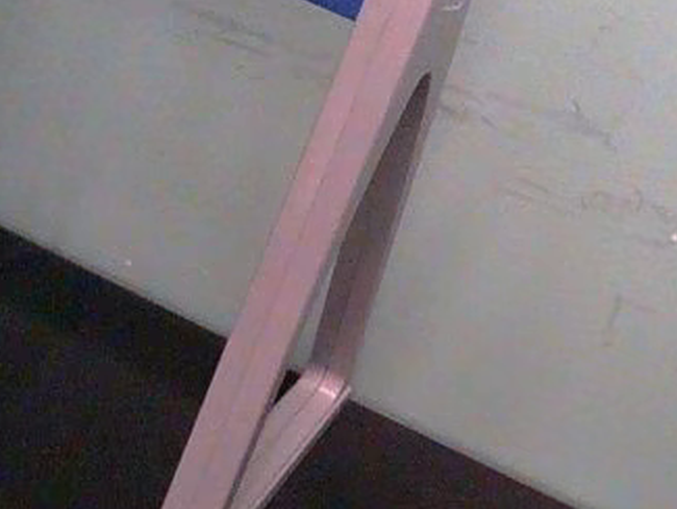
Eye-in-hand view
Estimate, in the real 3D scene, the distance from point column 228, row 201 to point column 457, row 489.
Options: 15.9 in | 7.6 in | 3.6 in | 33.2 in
7.6 in
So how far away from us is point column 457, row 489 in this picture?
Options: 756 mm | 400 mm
400 mm
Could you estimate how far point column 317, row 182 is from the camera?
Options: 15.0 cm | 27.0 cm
27.0 cm
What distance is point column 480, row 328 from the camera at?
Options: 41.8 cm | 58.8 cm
41.8 cm
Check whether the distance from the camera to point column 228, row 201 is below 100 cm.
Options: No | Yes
Yes
